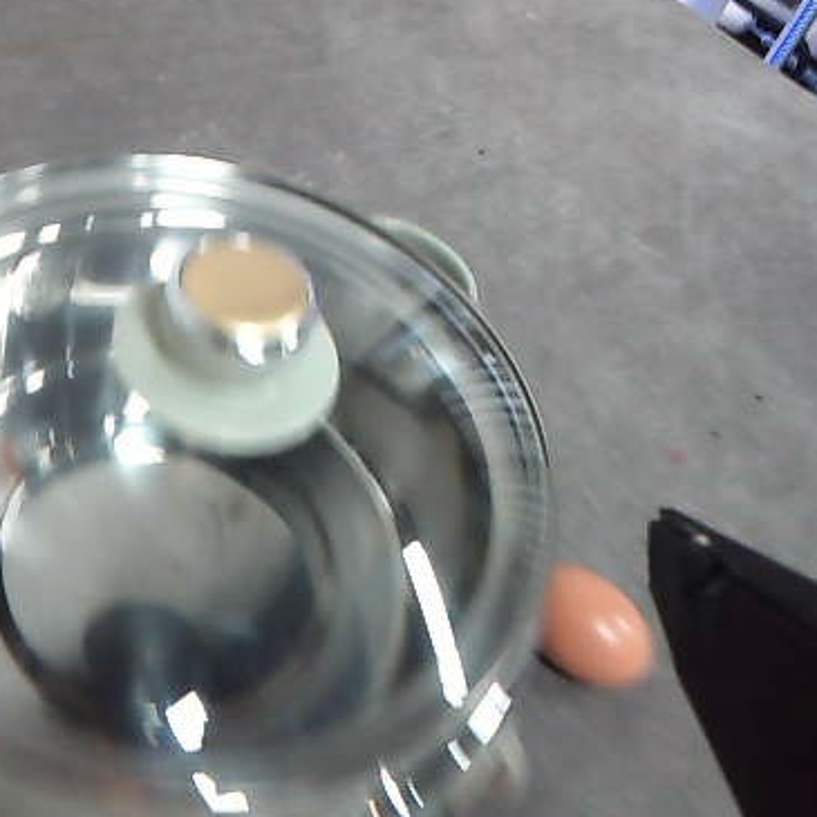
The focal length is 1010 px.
Query: If the image were flipped vertically, which would be further left, the small brown-orange egg at pixel (594,627) or the lid?
Result: the lid
Query: If a plan requires the small brown-orange egg at pixel (594,627) to be right of the gripper in the camera view, is that requirement met?
Result: yes
